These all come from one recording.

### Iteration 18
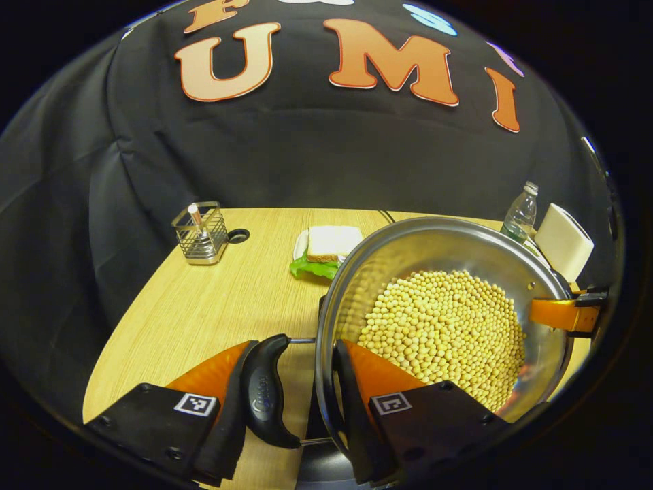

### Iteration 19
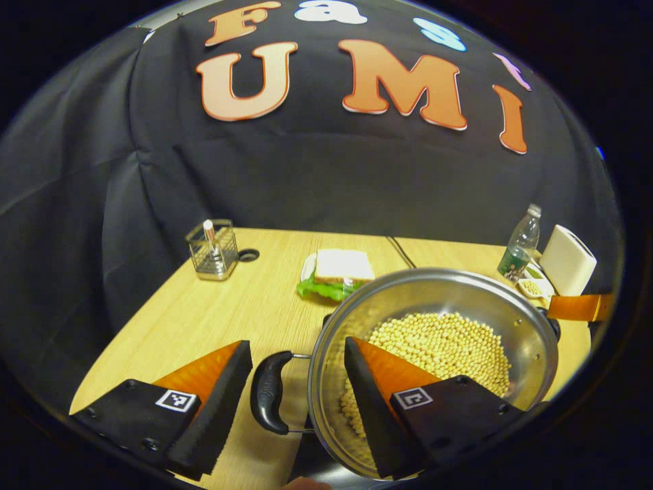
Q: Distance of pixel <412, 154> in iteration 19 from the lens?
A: 38.6 cm or so.
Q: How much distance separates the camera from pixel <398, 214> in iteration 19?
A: 46.1 cm from the camera.
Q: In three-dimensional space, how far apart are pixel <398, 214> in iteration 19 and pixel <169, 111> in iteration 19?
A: That's roughly 60.2 cm.
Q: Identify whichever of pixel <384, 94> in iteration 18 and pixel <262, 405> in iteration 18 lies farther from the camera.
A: Pixel <384, 94> in iteration 18, by depth.
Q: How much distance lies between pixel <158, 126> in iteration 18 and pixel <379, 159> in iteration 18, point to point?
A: Around 51.2 cm.
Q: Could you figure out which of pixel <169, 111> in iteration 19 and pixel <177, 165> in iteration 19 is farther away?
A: Probably pixel <177, 165> in iteration 19.
